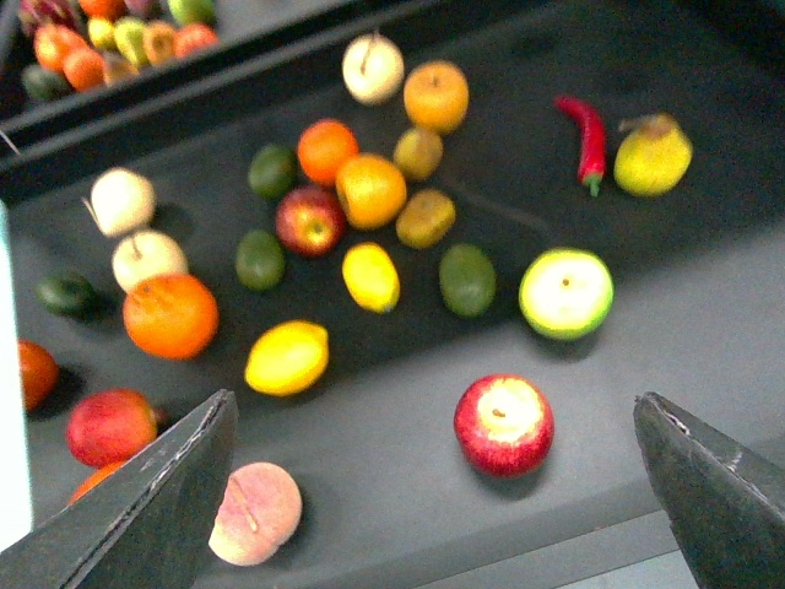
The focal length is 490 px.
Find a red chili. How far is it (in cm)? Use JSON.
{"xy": [593, 138], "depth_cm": 61.4}
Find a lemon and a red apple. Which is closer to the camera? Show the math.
Lemon: pixel (371, 276), depth ≈ 54.4 cm
Red apple: pixel (503, 423), depth ≈ 40.8 cm
Comparison: 40.8 < 54.4
Answer: red apple
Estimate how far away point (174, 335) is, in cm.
54.5
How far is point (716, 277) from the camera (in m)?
0.51
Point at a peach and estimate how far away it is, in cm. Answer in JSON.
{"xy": [254, 513], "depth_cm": 41.7}
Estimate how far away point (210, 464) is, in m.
0.09
